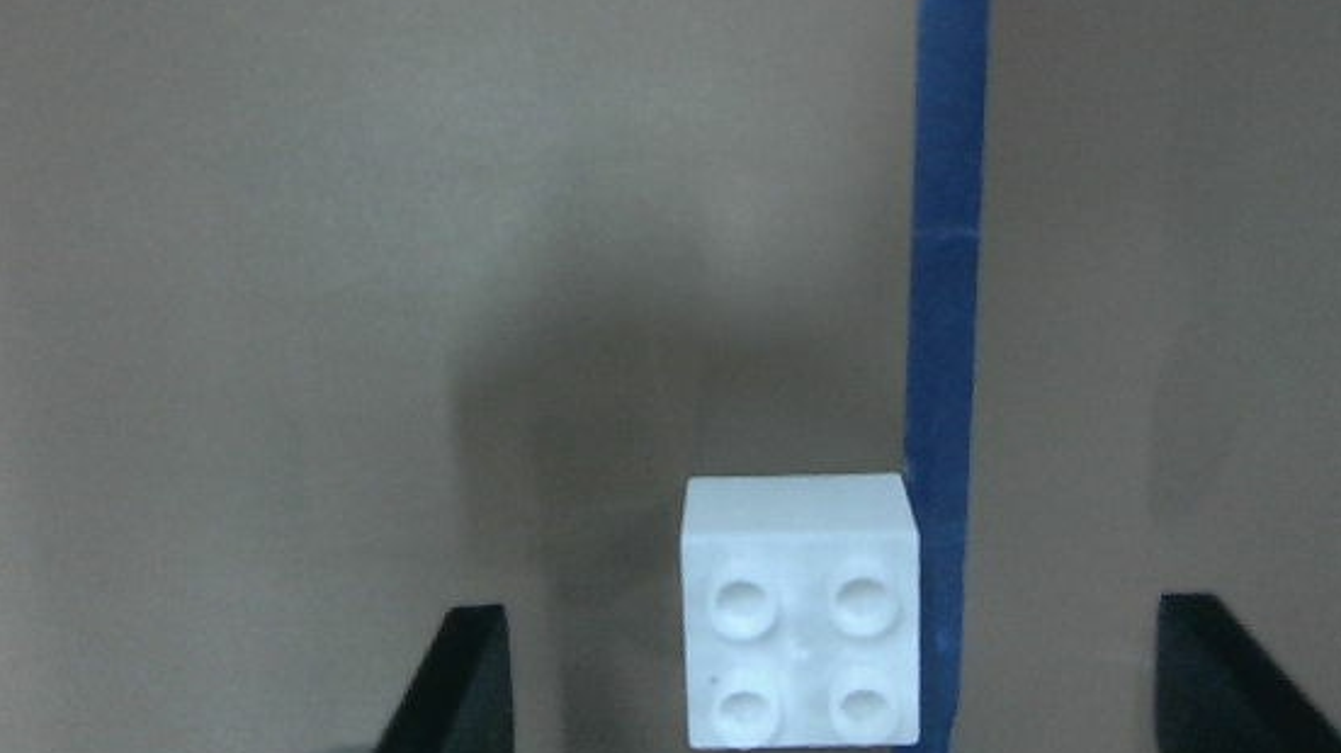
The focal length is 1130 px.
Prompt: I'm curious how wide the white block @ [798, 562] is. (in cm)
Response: Roughly 3.1 cm

